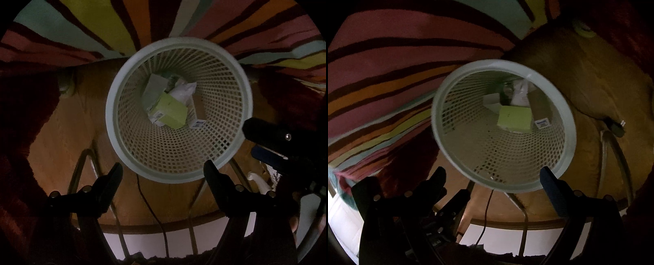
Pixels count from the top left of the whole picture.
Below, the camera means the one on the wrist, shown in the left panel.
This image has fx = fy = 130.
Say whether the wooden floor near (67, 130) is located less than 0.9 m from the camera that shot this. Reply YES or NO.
YES
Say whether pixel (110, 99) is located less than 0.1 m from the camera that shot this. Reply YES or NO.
NO
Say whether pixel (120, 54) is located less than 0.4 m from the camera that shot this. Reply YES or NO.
YES
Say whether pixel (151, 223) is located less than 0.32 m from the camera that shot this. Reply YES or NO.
NO
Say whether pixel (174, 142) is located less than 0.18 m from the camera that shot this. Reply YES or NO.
NO
